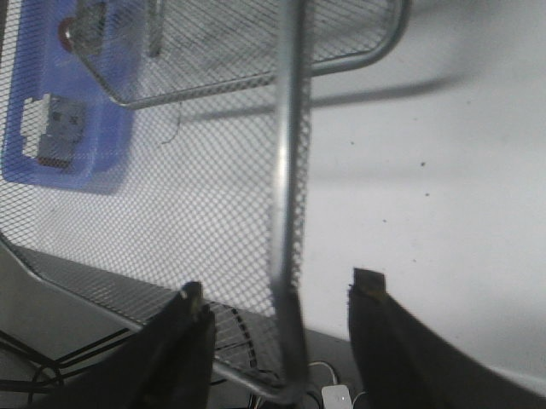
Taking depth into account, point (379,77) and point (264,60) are 8.9cm apart.
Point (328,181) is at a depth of 23.9cm.
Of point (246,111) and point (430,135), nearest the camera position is point (430,135).
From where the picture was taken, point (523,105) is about 17.9cm away.
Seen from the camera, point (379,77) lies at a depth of 22.5cm.
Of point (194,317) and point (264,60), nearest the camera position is point (194,317).
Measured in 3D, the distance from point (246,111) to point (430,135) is 13.1cm.
